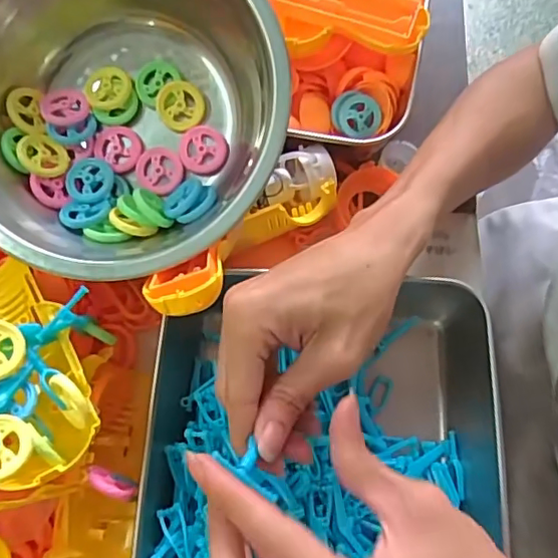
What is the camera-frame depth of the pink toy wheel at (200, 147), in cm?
36.1
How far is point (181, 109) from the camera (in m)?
0.354
